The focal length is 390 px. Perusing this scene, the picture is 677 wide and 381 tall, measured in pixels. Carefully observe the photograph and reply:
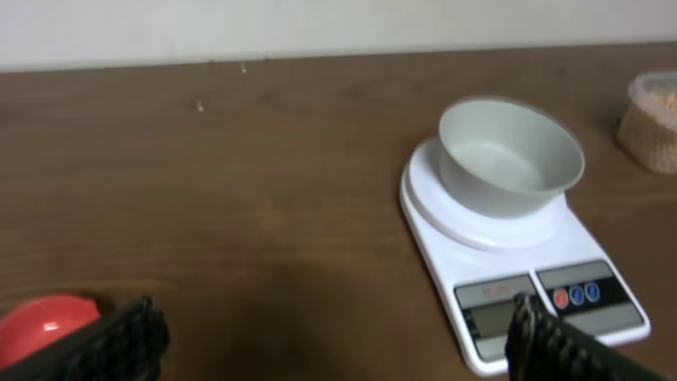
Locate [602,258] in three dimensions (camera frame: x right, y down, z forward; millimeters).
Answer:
(220, 57, 325)

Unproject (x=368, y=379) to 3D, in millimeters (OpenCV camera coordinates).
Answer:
(21, 128, 268)

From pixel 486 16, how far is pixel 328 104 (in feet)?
0.99

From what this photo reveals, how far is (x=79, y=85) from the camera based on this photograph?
1.582 ft

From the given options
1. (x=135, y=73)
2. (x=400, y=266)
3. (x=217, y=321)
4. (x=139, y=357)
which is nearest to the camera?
(x=139, y=357)

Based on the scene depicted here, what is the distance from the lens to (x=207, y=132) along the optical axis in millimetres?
437

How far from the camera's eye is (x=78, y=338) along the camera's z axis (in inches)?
2.80

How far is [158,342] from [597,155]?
19.97 inches

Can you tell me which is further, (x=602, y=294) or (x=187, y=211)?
(x=187, y=211)

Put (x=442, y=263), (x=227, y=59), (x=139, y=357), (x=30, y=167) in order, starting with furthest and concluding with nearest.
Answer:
(x=227, y=59) > (x=30, y=167) > (x=442, y=263) > (x=139, y=357)

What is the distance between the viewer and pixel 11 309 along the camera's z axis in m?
0.28

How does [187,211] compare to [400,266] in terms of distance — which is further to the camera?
[187,211]

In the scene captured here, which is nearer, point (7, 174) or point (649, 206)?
point (7, 174)

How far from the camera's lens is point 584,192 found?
0.41m

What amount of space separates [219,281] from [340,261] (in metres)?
0.10

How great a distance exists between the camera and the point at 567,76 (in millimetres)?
586

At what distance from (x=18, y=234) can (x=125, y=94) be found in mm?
212

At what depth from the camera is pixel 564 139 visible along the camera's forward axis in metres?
0.34

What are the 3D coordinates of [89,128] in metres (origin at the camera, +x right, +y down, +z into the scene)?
(-0.272, -0.067, 0.426)

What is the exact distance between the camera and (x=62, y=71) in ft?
1.64

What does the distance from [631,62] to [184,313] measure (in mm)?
753

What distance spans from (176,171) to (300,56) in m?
0.27

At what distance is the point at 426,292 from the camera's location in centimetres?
31.8
